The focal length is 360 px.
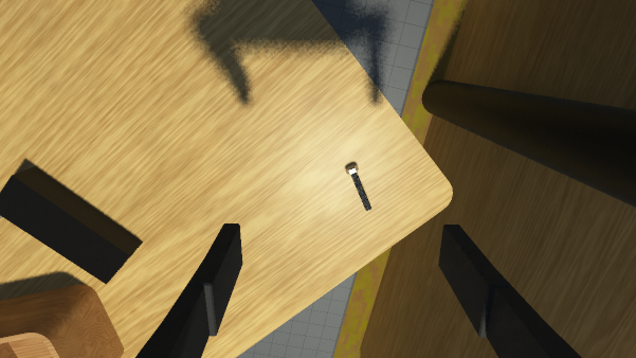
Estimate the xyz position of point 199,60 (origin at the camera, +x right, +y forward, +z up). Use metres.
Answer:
(-0.091, 0.272, 0.091)

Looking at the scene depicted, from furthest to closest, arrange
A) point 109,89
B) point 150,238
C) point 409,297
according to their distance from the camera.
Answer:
1. point 409,297
2. point 150,238
3. point 109,89

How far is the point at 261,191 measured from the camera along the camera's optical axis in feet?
1.008

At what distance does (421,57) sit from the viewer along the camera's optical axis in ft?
2.908

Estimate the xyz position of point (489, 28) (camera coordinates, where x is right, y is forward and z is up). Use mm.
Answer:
(346, 715, 304)

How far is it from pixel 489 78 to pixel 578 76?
0.230 meters

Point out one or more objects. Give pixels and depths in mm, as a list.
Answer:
- block (66,224): 288 mm
- bolt (359,185): 299 mm
- bin (54,322): 289 mm

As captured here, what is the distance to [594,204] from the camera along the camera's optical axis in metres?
0.394

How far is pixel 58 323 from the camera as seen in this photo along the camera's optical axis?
0.291 meters

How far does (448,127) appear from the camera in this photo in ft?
2.690

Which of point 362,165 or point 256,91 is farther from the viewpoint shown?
point 362,165

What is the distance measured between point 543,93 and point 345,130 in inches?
15.22

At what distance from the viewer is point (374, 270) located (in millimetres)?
1081

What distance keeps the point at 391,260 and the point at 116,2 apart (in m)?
0.933

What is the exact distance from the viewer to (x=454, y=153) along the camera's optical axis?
2.501 feet

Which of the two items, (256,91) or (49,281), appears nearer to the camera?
(256,91)

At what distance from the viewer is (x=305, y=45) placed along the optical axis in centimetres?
27.0

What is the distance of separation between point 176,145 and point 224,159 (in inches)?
1.61
